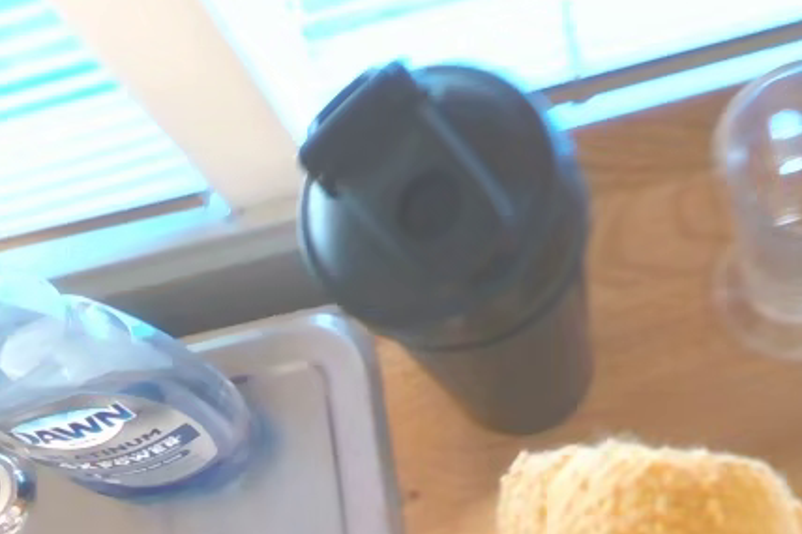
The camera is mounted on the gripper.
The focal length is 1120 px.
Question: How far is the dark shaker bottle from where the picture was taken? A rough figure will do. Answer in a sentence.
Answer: The range from the camera to the dark shaker bottle is 0.34 metres.

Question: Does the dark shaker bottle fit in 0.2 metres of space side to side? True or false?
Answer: true

